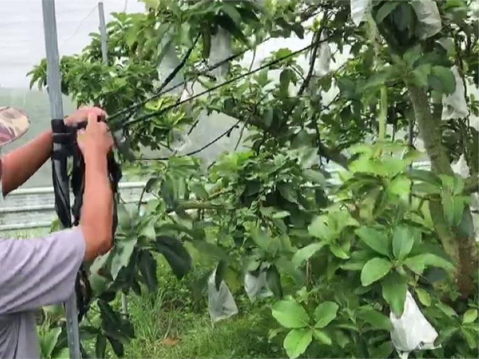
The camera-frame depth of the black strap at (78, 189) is 2.09 m.
